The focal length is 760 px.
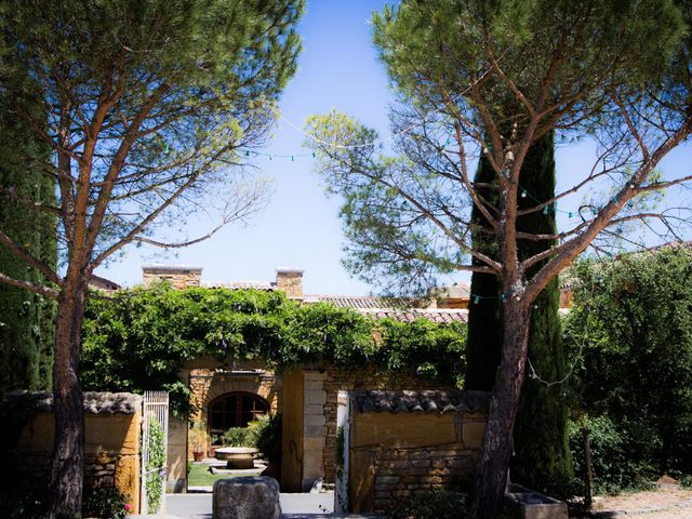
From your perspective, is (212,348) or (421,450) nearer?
(421,450)

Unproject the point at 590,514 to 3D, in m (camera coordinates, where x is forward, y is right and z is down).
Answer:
(8.94, 2.87, 2.99)

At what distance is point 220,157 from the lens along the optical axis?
29.1ft

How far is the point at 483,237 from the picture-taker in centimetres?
1012

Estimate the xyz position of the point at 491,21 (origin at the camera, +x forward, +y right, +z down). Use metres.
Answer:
(7.53, 1.44, -2.36)

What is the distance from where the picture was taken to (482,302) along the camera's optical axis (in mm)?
10883

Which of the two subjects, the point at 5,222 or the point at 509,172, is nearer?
the point at 509,172

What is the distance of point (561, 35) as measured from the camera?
7.86m

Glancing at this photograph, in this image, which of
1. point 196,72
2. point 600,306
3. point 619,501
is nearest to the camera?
point 196,72

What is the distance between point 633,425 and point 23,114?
351 inches

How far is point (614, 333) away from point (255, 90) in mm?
6507

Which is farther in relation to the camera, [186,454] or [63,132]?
[186,454]

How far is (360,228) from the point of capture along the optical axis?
8664 mm

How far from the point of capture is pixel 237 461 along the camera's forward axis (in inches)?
710

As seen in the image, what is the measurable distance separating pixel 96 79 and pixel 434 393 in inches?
204

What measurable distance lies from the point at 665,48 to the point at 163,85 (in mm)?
5132

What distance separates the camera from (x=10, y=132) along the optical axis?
790cm

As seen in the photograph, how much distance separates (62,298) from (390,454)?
406 centimetres

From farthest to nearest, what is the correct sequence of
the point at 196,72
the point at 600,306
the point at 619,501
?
the point at 600,306 > the point at 619,501 > the point at 196,72

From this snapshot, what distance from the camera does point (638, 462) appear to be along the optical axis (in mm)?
10805

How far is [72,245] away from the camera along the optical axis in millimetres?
8094

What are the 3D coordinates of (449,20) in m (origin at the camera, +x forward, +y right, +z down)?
(7.62, 1.03, -2.39)

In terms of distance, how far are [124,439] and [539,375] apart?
5.47 m
